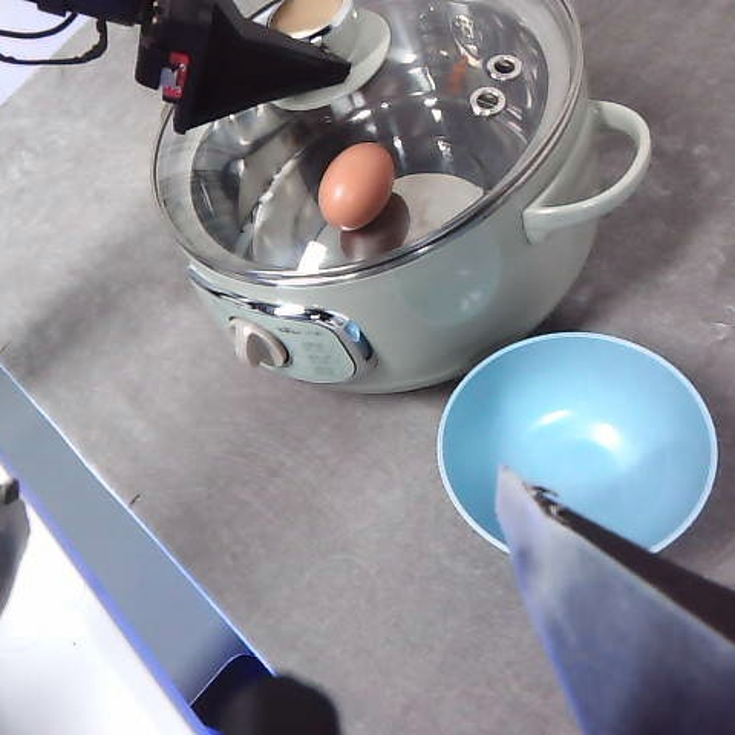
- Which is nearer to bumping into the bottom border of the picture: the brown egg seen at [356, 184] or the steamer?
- The steamer.
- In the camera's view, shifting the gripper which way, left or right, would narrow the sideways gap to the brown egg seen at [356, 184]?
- Right.
